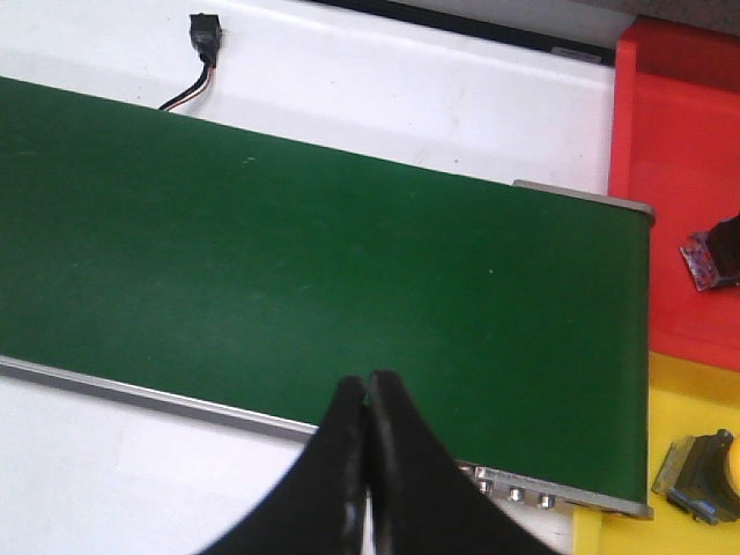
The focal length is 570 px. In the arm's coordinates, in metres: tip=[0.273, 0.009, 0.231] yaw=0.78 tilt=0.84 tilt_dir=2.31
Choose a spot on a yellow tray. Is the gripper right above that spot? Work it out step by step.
Yellow tray: at (695, 398)
Spot straight below the gripper: (366, 497)
Error right in the image ≈ 0.196 m
Error up in the image ≈ 0.058 m
Image right, in the arm's axes = (cos(yaw), sin(yaw)) = (cos(0.78), sin(0.78)) = (0.711, 0.703)
Image up, in the arm's axes = (-sin(yaw), cos(yaw)) = (-0.703, 0.711)
Move = error right * image right + error up * image up = 0.196 * (0.711, 0.703) + 0.058 * (-0.703, 0.711) = (0.099, 0.179) m
New position = tip + move = (0.273, 0.009) + (0.099, 0.179) = (0.372, 0.188) m
Distance to move = sqrt(0.099^2 + 0.179^2) = 0.205 m
Lined up (within 0.02 m)? 0.205 >= 0.02, so no
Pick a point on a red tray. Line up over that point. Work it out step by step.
Red tray: at (676, 97)
Spot straight below the gripper: (366, 497)
Error right in the image ≈ 0.239 m
Error up in the image ≈ 0.281 m
Image right, in the arm's axes = (cos(yaw), sin(yaw)) = (cos(0.78), sin(0.78)) = (0.711, 0.703)
Image up, in the arm's axes = (-sin(yaw), cos(yaw)) = (-0.703, 0.711)
Move = error right * image right + error up * image up = 0.239 * (0.711, 0.703) + 0.281 * (-0.703, 0.711) = (-0.028, 0.368) m
New position = tip + move = (0.273, 0.009) + (-0.028, 0.368) = (0.245, 0.377) m
Distance to move = sqrt((-0.028)^2 + 0.368^2) = 0.369 m
Lined up already (within 0.02 m)? 0.369 >= 0.02, so no
